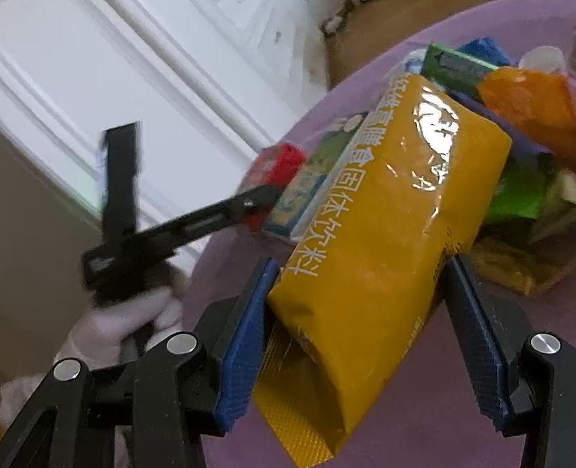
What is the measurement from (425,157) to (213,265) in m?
0.325

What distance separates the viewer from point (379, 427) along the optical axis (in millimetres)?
213

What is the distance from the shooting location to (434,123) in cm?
12.5

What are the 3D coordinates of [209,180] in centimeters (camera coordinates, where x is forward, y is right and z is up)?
(76.7, -15.4, 10.1)

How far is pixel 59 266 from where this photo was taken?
1.981ft

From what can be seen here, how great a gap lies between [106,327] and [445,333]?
21.9cm

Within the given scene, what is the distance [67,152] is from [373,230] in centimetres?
53.7

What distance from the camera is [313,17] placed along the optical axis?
2.510 meters

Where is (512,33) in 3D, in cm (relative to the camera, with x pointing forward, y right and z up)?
(30.6, 21.3, 19.0)

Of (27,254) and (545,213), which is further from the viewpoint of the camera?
(27,254)

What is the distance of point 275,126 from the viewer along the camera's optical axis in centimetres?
106.0

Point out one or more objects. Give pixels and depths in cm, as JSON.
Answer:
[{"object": "yellow foil pouch", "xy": [388, 232], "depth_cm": 11.2}]

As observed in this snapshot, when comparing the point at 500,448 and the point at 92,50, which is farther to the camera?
the point at 92,50

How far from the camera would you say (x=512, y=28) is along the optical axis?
1.019 ft

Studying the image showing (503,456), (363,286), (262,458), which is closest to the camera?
(363,286)

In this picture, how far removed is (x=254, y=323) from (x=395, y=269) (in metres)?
0.042

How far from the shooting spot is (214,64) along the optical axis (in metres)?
0.936

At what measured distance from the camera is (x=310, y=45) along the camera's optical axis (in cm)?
198.8
